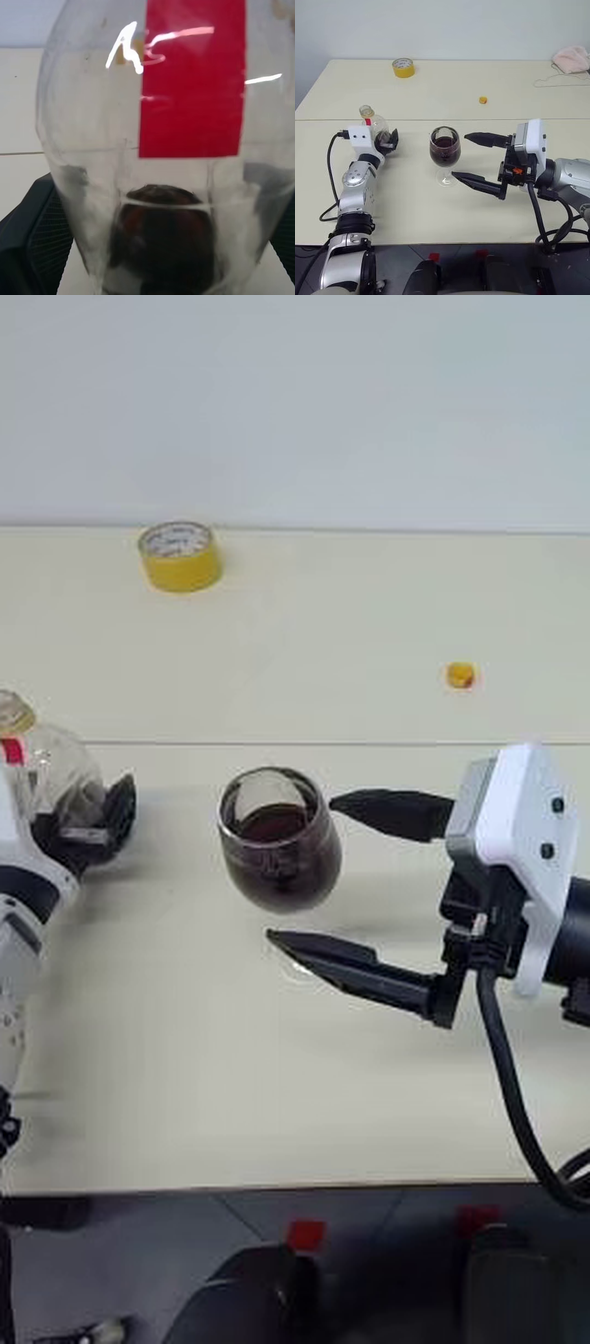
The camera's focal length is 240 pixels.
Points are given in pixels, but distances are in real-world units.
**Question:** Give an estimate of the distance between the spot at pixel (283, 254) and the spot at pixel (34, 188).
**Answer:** 0.078m or so.

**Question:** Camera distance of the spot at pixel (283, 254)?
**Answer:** 0.073m or so.

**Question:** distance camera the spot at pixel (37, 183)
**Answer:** I'd say 0.074m.

